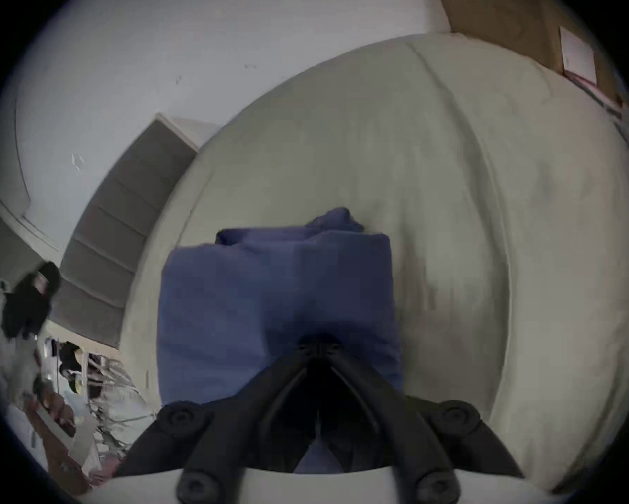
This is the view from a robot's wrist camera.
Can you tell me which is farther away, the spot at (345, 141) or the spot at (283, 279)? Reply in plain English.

the spot at (345, 141)

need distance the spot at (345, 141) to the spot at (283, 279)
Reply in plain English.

About 0.166 m apart.

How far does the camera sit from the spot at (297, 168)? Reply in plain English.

0.211 m from the camera.

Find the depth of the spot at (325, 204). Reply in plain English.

The camera is 0.164 m from the spot at (325, 204).

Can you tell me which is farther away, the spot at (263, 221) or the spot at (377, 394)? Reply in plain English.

The more distant is the spot at (263, 221).

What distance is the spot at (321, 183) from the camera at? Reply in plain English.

I'd say 0.178 m.

